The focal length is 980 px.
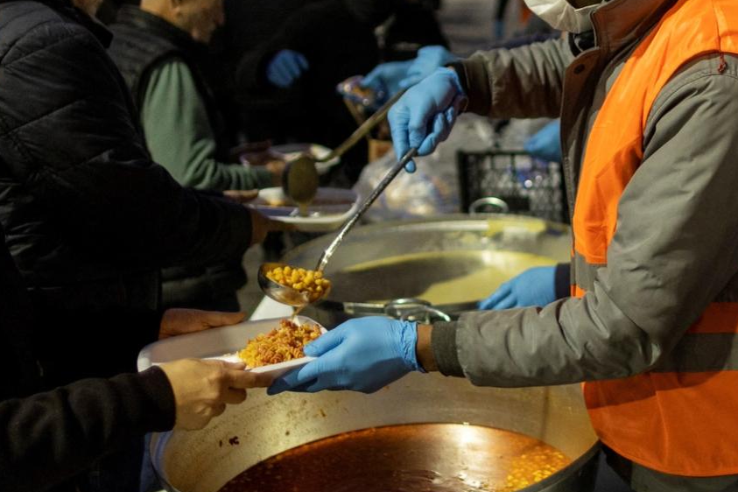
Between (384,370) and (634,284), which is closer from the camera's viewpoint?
(634,284)

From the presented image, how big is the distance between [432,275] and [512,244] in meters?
0.28

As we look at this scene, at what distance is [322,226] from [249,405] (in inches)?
47.0

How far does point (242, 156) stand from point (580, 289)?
10.8 feet

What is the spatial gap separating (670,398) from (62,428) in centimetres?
110

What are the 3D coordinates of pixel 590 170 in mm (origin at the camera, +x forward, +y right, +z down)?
(1942, 449, -152)

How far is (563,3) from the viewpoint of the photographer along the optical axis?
2.13 m

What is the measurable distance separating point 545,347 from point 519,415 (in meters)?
0.67

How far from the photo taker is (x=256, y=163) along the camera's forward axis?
4.97 m

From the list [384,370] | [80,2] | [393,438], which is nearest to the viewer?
[384,370]

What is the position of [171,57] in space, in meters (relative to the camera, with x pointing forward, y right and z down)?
(4.19, -0.79, -0.78)

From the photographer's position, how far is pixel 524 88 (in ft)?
9.32

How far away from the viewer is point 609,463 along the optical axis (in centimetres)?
219

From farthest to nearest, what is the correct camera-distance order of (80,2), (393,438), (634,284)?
1. (80,2)
2. (393,438)
3. (634,284)

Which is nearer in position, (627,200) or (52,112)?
(627,200)

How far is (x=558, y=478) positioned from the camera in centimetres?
175

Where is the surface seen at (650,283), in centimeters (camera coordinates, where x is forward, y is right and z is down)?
(170, 50, 7)

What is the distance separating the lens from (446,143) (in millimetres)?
4324

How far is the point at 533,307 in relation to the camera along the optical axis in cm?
191

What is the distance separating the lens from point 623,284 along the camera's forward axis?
1.73 meters

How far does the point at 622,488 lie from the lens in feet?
7.46

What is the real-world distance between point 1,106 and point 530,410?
1.58 metres

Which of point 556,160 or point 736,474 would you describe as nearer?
point 736,474
